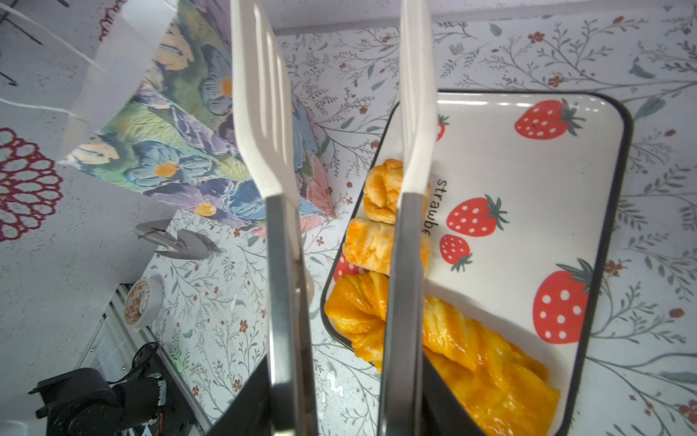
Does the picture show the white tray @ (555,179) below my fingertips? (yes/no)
No
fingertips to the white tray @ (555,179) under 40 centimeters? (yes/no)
Yes
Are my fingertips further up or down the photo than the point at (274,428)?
Up
